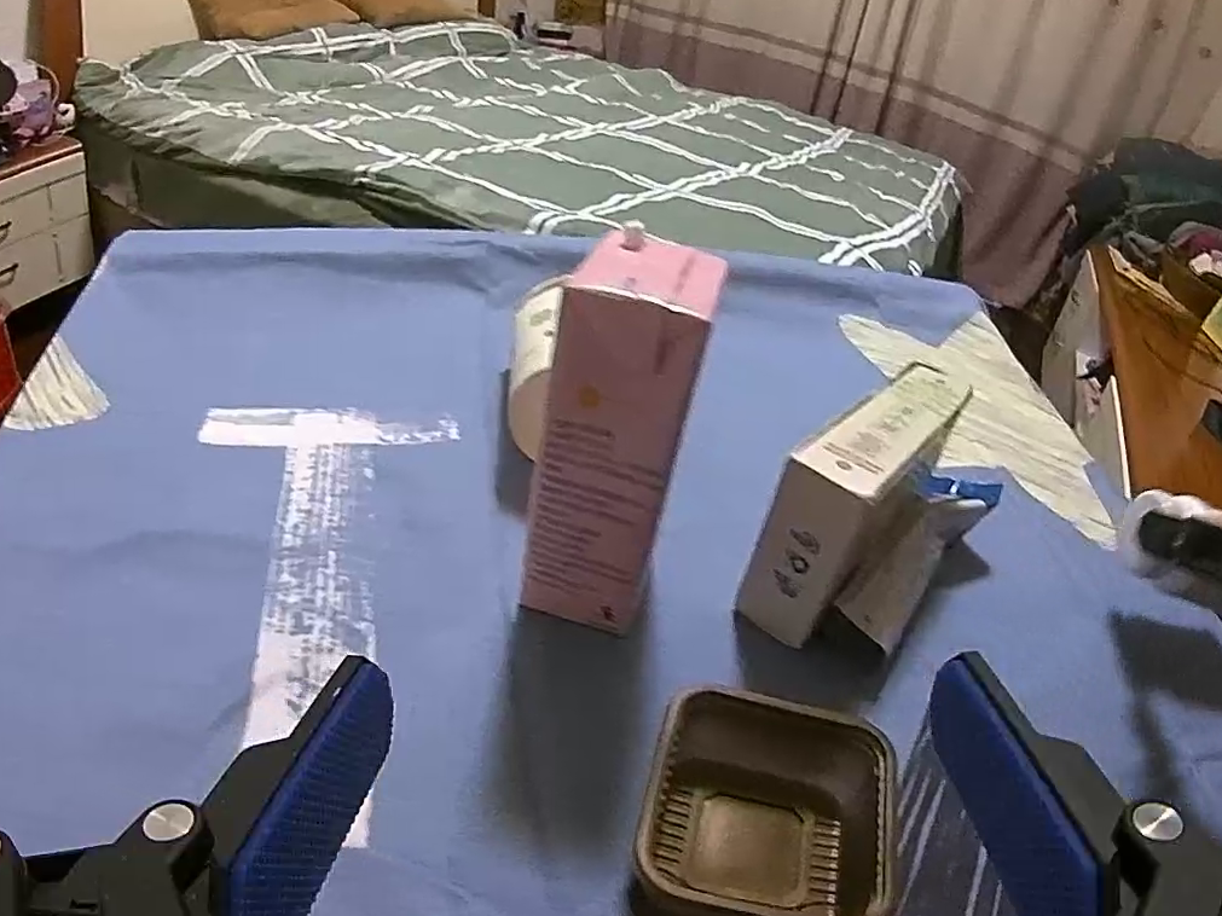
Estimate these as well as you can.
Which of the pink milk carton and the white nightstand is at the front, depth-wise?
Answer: the pink milk carton
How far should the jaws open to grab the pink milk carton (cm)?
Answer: 3.7cm
